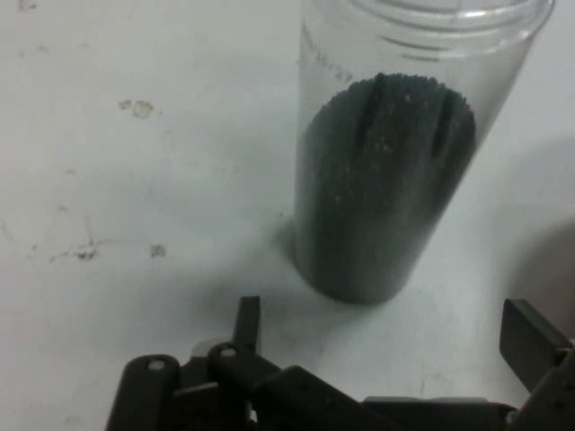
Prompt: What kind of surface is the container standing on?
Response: It is standing on a white surface with some marks and stains.

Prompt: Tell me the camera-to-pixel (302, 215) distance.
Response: 23.2 cm

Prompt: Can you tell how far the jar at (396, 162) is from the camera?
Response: 17.1 cm

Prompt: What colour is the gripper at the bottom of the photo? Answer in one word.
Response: Black

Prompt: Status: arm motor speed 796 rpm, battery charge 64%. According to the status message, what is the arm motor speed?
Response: It is 796 rpm.

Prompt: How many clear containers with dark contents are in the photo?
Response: There is one clear container with dark contents.

